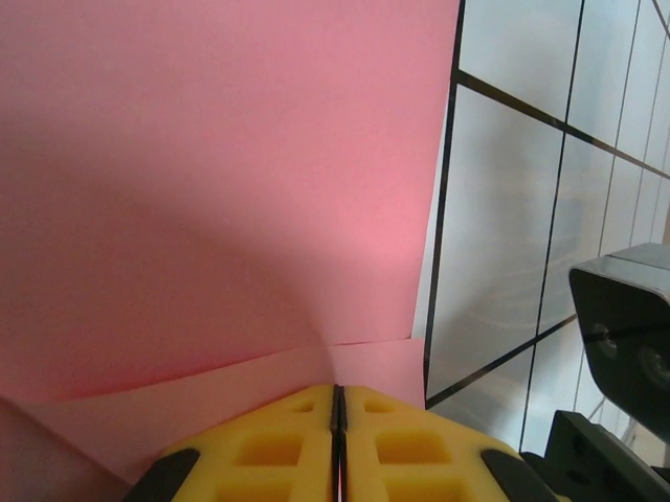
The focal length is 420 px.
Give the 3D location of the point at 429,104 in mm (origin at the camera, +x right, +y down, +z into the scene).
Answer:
(25, -39, 109)

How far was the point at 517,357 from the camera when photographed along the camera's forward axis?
0.185 metres

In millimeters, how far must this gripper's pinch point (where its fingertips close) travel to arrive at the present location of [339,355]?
11

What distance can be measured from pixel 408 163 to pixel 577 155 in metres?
0.142

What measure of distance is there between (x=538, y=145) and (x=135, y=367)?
164mm

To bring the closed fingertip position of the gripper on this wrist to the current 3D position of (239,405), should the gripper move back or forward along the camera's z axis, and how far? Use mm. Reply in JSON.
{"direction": "back", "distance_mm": 17}

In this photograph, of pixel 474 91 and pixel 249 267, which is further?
pixel 474 91

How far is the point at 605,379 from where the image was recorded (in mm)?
119

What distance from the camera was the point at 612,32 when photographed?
21.4 centimetres

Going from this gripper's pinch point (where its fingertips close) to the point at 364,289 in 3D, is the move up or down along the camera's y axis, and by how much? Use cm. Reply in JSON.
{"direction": "up", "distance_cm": 2.5}

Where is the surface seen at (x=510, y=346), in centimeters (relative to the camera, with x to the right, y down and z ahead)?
(7.6, 4.0, 17.7)

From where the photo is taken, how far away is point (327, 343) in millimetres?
95

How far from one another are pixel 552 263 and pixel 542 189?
0.142ft

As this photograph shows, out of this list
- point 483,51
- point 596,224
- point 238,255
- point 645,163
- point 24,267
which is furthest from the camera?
point 645,163

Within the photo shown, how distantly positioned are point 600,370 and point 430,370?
49mm

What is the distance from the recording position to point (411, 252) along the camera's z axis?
0.113m

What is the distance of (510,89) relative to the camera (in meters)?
0.141

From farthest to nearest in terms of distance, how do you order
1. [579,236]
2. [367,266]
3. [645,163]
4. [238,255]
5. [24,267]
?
[645,163] > [579,236] > [367,266] > [238,255] > [24,267]

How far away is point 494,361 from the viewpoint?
0.167 m

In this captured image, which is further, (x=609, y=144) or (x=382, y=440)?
(x=609, y=144)

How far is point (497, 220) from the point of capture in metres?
0.149

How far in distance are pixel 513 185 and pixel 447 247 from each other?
0.160 ft

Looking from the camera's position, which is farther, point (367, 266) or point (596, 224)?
point (596, 224)

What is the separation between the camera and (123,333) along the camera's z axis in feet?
0.205

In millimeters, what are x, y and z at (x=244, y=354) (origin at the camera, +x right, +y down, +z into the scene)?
(-17, 19, 79)

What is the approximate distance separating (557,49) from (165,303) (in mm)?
177

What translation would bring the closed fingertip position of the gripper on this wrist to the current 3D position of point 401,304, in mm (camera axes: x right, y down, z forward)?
(17, -20, 19)
